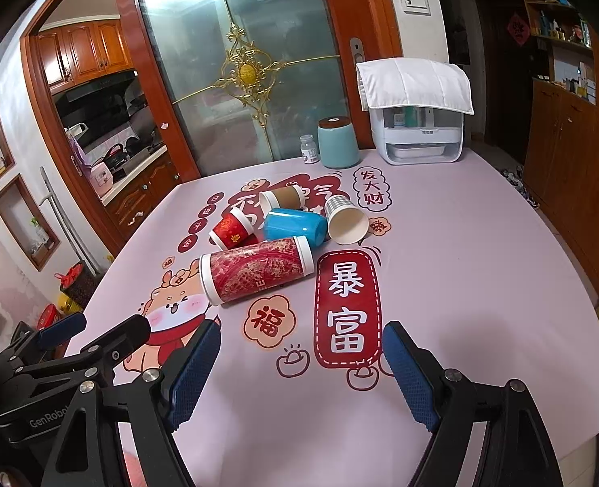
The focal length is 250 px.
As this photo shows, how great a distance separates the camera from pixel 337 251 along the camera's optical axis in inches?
17.53

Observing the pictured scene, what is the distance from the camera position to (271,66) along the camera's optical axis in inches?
26.09

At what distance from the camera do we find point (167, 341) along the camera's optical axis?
370mm

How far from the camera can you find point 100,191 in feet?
4.110

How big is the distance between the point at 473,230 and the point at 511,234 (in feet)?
0.318

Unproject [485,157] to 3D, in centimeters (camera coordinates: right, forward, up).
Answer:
(214.5, 216.9, 105.5)

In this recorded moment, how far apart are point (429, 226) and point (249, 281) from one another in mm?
353

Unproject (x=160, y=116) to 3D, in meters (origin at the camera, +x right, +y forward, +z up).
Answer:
(-0.527, 0.752, 0.495)

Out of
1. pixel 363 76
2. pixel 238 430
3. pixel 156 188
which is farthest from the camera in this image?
pixel 156 188

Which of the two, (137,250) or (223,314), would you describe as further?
(137,250)

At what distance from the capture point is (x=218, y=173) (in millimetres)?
952

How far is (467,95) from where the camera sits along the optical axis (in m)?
0.459

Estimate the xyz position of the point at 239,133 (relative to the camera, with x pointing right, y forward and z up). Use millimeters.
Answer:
(-221, 840, 412)

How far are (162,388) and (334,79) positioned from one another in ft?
2.856

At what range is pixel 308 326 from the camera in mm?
344

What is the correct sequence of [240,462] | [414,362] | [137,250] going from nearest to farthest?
[414,362] < [240,462] < [137,250]

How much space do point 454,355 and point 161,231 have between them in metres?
0.770

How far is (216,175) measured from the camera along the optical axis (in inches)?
34.97

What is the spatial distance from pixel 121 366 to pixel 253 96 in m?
0.857

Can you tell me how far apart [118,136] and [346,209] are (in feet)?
8.336

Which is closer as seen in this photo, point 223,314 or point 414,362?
point 414,362

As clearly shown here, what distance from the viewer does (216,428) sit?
0.810ft

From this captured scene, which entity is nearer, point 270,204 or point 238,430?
point 238,430
